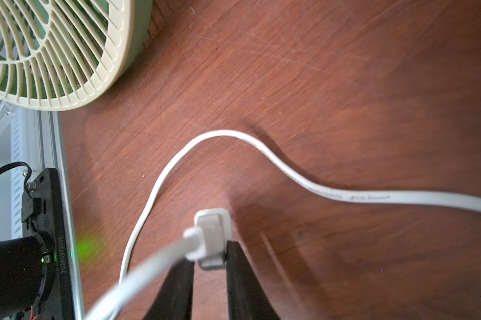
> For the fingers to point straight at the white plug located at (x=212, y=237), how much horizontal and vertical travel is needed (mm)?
left by 2, up by 16
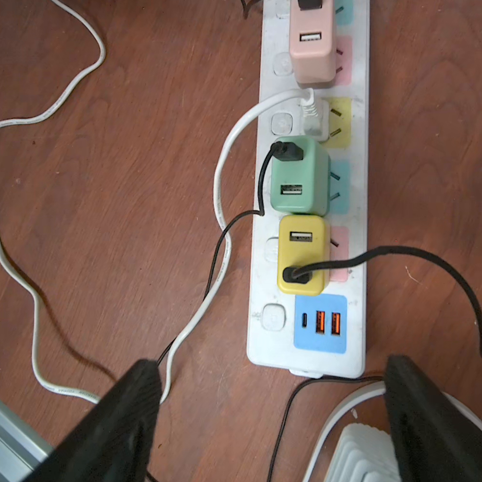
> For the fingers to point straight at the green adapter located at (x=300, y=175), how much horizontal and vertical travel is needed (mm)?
right by 10, up by 20
